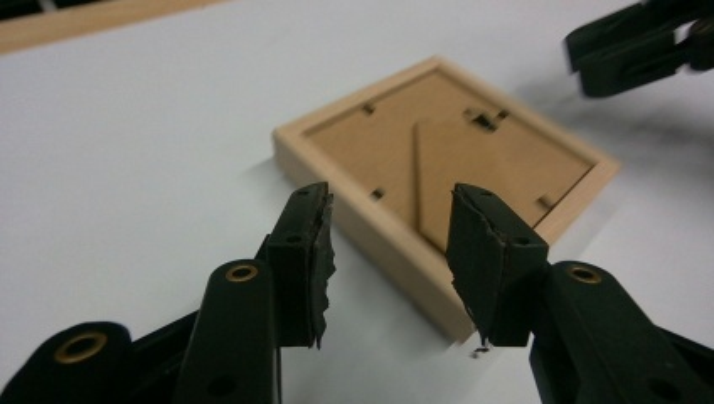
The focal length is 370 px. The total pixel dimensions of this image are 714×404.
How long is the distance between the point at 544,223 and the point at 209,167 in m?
0.165

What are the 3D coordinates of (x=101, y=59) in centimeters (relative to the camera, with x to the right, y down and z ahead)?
(-17.4, -9.7, 24.6)

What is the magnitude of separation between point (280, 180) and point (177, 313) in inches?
3.14

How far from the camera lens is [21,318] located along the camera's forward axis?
0.139 meters

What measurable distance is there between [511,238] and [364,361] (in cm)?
9.1

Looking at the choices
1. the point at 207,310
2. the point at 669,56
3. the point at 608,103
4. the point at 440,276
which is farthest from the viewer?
the point at 608,103

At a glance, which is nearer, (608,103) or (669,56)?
(669,56)

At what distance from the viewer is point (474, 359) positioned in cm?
14.4

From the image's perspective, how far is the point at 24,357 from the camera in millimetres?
130

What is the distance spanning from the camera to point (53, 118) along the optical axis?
20.7cm

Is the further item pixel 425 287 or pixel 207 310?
pixel 425 287

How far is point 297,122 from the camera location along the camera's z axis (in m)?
0.176

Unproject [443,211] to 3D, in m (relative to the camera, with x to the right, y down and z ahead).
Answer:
(0.035, 0.004, 0.148)

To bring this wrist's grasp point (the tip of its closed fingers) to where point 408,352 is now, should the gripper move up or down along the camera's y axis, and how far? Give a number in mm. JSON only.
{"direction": "down", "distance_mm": 52}

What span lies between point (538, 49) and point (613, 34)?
0.410 ft

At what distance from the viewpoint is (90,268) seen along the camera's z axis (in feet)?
0.503

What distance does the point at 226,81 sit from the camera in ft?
0.795

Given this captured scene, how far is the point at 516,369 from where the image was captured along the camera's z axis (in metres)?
0.143

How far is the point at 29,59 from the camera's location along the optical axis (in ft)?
0.786

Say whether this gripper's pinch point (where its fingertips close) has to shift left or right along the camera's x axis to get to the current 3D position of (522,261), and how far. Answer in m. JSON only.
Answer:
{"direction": "right", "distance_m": 0.022}

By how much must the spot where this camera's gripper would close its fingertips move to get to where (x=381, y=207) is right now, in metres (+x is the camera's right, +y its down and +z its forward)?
(0.000, -0.005, 0.035)

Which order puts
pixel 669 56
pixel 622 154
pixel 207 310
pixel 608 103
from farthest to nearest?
pixel 608 103 > pixel 622 154 > pixel 669 56 > pixel 207 310

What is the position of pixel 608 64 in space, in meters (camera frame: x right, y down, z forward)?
(0.131, -0.072, 0.189)

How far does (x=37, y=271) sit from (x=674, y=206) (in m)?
0.320

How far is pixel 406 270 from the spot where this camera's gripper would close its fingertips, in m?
0.036

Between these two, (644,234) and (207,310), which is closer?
(207,310)
